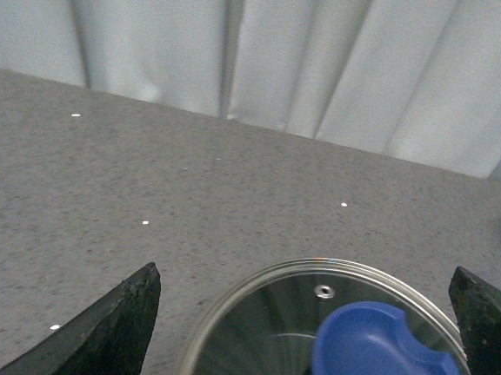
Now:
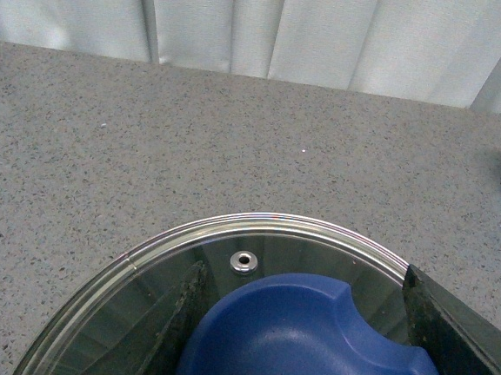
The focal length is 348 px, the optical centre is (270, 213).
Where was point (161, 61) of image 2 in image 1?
[229, 117]
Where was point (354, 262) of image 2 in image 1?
[396, 301]
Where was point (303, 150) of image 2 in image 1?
[344, 204]
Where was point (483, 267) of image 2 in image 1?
hidden
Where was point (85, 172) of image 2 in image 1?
[172, 206]
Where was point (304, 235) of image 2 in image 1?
[360, 277]
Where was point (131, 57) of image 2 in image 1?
[205, 113]
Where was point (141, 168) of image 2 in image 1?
[215, 208]
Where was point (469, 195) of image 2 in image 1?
[482, 256]
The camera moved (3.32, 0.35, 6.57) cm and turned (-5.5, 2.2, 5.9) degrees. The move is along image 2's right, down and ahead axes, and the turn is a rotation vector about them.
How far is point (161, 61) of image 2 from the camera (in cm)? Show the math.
Match in image 1: (229, 117)
Lens distortion: small
With the camera's turn undone = (229, 117) rotated by (5.5, -2.2, -5.9) degrees = (202, 85)
Parallax in x = 202 − 161 = 41 px
Pixels from centre = 202 − 270 = -68 px
Depth = (focal length × move right − pixels from centre × move ahead) / parallax = (348 × 3.32 − (-68) × 6.57) / 41 = (1155.36 − (-446.76)) / 41 = 1602.12 / 41 = 39.1 cm
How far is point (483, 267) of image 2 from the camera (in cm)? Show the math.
Match in image 1: hidden, so can't triangulate
Estimated depth ≈ 27.0 cm
